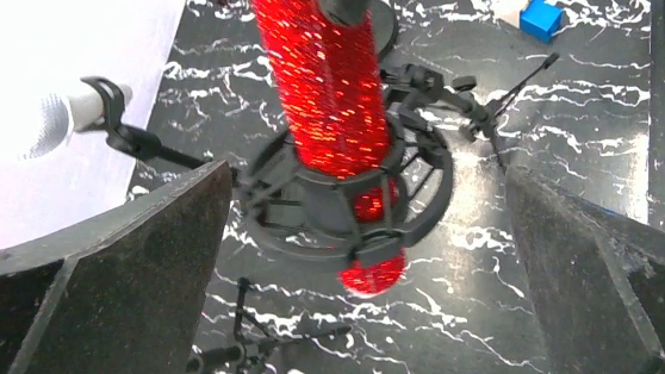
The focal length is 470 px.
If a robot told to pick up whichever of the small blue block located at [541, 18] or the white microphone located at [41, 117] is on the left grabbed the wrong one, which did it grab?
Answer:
the small blue block
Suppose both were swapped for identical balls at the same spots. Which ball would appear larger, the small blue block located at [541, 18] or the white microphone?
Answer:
the white microphone
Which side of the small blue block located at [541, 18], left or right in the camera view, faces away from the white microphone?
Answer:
right
